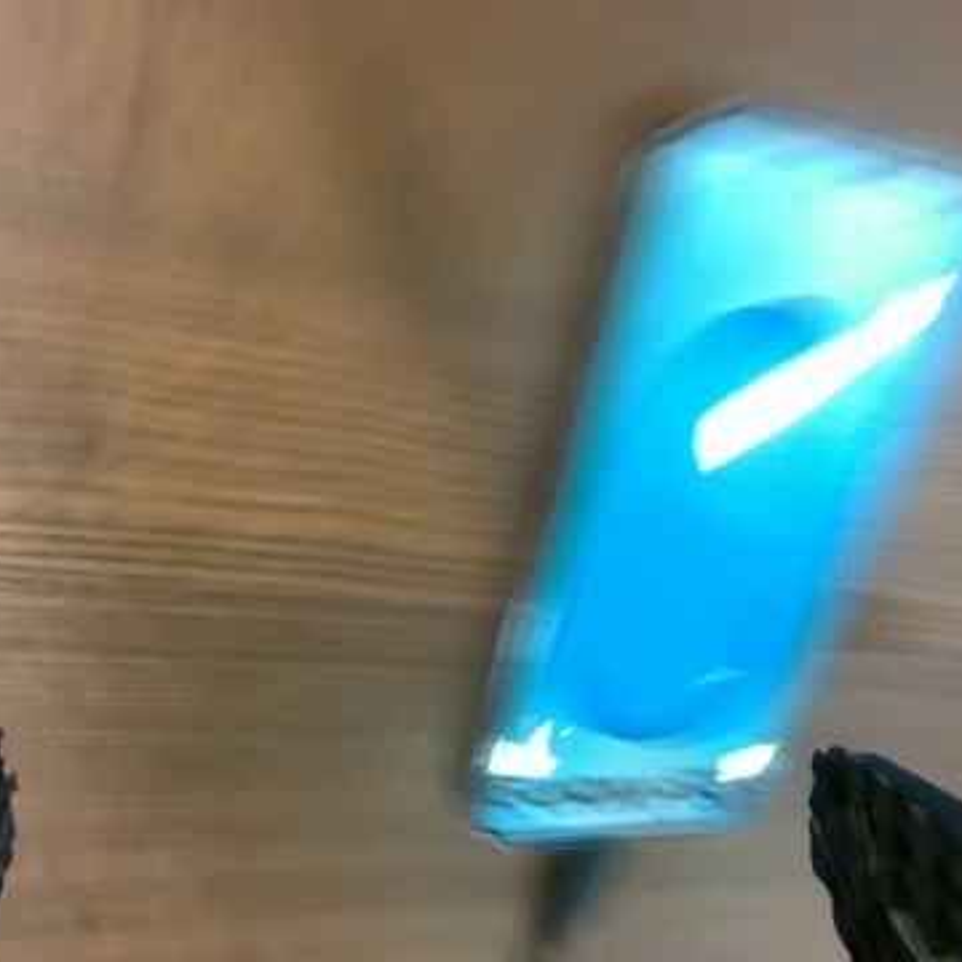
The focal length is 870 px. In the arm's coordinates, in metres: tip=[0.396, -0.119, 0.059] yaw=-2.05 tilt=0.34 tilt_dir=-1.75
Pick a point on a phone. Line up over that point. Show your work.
Phone: at (816, 241)
Where the gripper would land: (305, 546)
Offset right in the image ≈ 0.091 m
Offset up in the image ≈ 0.053 m
Image right, in the arm's axes = (cos(yaw), sin(yaw)) = (cos(-2.05), sin(-2.05)) = (-0.461, -0.887)
Image up, in the arm's axes = (-sin(yaw), cos(yaw)) = (0.887, -0.461)
Move = offset right × image right + offset up × image up = 0.091 × (-0.461, -0.887) + 0.053 × (0.887, -0.461) = (0.005, -0.105) m
Target = tip + move = (0.396, -0.119) + (0.005, -0.105) = (0.401, -0.224) m
Distance to move = √(0.005² + (-0.105)²) = 0.105 m
Lined up before moving (within 0.02 m)? 0.105 ≥ 0.02, so no
